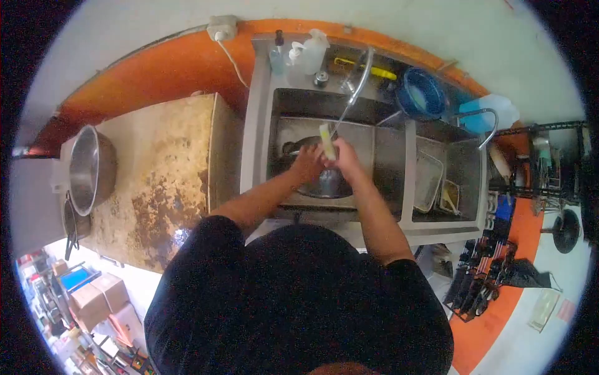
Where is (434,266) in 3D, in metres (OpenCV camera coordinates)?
(0.882, 0.463, 1.005)

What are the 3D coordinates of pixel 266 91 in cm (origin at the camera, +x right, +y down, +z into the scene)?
(-11.9, -34.4, 54.6)

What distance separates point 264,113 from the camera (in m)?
0.56

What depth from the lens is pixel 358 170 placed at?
0.44 metres

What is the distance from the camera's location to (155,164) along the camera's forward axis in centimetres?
50.5

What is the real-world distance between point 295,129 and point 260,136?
11.08 inches

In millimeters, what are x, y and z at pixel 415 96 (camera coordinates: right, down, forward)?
(412, -369, 542)

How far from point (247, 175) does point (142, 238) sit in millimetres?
484

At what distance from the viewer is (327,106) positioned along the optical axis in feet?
2.19

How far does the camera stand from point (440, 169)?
2.594 feet

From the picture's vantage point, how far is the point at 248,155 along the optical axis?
0.56 metres

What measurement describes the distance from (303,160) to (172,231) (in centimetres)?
50.0

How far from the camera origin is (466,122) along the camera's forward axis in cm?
58.1

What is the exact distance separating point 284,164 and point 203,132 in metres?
0.39

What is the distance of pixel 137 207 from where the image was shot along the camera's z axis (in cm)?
49.7

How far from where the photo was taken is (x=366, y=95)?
0.64 meters
